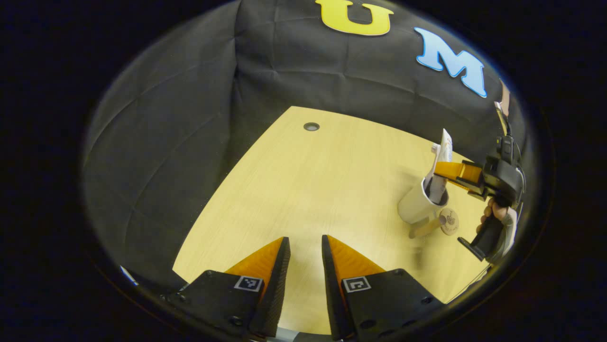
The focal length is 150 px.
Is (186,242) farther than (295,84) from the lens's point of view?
No

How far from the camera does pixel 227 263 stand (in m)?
0.226

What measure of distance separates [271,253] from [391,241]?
0.277 metres

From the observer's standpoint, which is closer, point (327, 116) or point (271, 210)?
point (271, 210)

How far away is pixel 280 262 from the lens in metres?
0.099

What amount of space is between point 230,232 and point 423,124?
82.2 centimetres

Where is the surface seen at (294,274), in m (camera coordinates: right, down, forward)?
(-0.018, 0.219, 0.222)

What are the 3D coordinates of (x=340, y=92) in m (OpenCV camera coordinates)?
(0.155, -0.383, 0.538)

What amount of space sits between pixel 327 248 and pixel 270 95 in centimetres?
76.3

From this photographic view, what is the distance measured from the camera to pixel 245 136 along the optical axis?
0.881 m

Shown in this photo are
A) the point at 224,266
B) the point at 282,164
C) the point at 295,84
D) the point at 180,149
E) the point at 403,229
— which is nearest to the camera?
the point at 224,266

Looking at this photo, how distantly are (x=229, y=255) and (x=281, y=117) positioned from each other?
54.5 cm

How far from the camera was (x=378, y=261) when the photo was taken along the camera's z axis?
22.9cm

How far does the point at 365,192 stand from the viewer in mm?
341

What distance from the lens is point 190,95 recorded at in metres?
0.393

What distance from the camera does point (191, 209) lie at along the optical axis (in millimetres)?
594

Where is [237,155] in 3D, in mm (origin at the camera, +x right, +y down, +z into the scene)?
(-422, -122, 883)

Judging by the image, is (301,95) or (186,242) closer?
(186,242)

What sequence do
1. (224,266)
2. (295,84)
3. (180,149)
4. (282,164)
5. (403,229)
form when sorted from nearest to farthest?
1. (224,266)
2. (403,229)
3. (282,164)
4. (180,149)
5. (295,84)

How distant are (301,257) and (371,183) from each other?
25.8 centimetres

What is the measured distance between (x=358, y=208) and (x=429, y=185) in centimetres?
17.0

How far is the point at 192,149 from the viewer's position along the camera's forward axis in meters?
0.527

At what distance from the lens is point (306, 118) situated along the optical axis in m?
0.551
